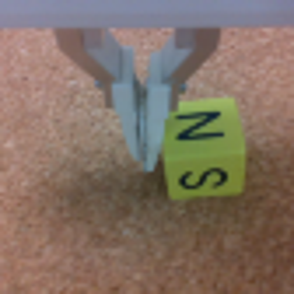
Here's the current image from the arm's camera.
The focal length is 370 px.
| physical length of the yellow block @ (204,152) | 4.5 cm |
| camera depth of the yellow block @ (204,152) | 15.6 cm |
